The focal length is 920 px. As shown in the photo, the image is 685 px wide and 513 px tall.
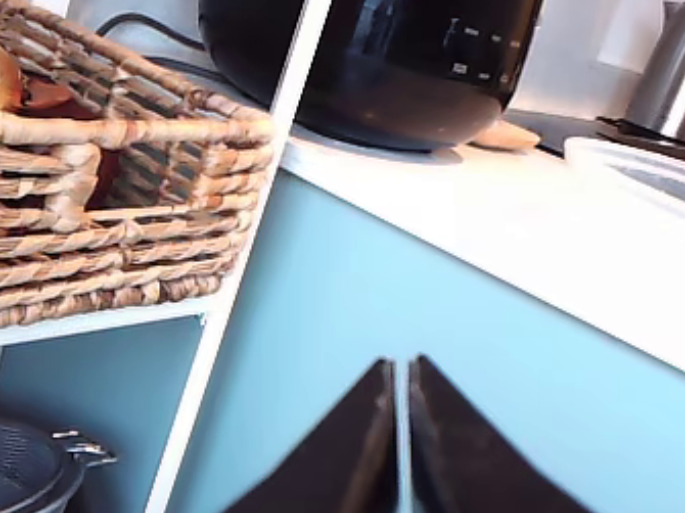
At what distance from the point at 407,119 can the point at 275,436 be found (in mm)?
251

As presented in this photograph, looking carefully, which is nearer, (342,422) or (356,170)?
(342,422)

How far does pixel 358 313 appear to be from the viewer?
619mm

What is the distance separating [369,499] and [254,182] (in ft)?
1.486

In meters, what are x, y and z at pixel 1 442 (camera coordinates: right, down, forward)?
(-0.252, 0.137, 0.709)

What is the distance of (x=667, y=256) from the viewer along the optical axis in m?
0.642

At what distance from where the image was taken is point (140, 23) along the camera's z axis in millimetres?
822

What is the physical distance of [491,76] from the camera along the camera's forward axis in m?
0.701

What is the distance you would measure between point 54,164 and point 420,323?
258mm

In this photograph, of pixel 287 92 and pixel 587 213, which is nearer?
pixel 287 92

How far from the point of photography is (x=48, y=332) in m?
0.483

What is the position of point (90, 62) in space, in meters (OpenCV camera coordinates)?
(-0.173, -0.134, 0.636)

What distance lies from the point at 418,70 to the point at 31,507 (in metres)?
0.383

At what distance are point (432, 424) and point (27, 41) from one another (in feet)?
2.110

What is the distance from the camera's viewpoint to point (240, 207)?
1.788 feet

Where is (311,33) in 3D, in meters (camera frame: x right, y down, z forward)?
(-0.018, -0.134, 0.546)

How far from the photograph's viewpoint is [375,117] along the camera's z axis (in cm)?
67.0

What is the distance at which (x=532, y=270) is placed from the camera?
0.533 m

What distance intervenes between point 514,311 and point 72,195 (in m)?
0.259

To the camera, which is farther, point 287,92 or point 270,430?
point 270,430

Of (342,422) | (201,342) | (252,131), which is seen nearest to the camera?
(342,422)

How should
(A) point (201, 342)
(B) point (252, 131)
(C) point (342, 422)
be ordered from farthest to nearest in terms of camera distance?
(A) point (201, 342) > (B) point (252, 131) > (C) point (342, 422)

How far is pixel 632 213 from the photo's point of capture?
2.521 ft
